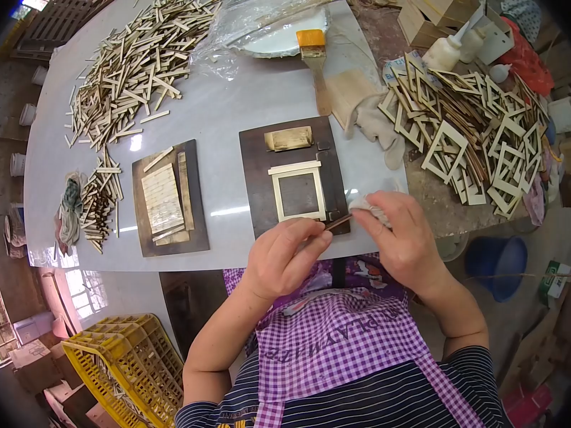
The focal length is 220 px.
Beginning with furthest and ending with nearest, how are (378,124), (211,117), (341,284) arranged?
(341,284) > (211,117) > (378,124)

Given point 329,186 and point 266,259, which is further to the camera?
point 329,186

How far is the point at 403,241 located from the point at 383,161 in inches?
6.46

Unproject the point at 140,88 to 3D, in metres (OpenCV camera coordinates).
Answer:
(-0.307, -0.270, 0.334)

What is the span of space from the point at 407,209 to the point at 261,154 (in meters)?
0.224

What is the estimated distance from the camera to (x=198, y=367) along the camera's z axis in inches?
10.51

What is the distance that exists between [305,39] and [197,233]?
36.3 centimetres

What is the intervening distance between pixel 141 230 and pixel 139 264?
0.251ft

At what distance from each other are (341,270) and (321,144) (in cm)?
24.8

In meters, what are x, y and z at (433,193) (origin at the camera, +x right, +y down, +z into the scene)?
(0.264, -0.038, 0.326)

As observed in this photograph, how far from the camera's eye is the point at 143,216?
0.361 m

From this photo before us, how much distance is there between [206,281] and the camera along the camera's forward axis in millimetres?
1039

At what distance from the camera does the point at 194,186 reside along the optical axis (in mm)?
350

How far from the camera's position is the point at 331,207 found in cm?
32.3

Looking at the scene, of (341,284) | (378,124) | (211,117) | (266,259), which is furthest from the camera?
(341,284)

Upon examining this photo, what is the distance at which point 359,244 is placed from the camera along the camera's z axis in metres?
0.336

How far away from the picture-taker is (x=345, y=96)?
318 millimetres

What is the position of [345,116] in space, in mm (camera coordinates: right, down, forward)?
(97, -159, 324)

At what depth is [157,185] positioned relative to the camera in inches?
13.89

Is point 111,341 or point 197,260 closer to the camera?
point 197,260

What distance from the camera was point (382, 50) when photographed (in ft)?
1.065

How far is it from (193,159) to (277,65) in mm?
230

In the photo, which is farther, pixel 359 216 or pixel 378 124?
pixel 378 124
